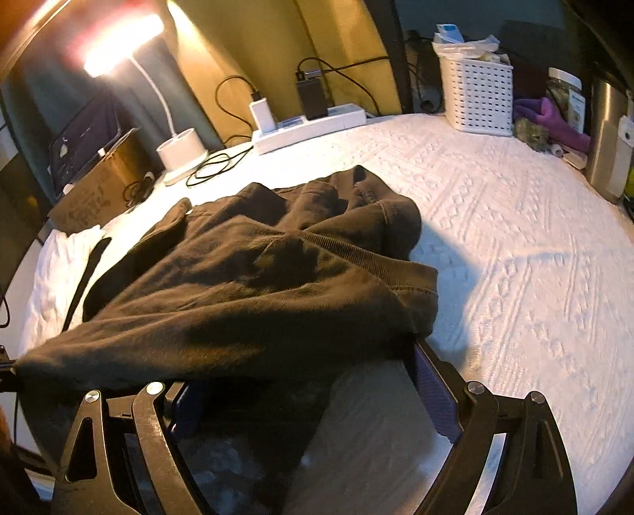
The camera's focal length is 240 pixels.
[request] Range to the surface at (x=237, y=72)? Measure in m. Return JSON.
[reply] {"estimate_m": 0.283}
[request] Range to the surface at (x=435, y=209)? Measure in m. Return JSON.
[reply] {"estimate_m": 0.183}
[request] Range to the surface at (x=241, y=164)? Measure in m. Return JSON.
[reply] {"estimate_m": 0.349}
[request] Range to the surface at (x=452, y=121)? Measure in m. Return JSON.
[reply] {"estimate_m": 0.268}
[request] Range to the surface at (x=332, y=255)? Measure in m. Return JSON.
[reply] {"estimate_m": 0.113}
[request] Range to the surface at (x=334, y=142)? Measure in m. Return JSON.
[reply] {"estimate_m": 0.315}
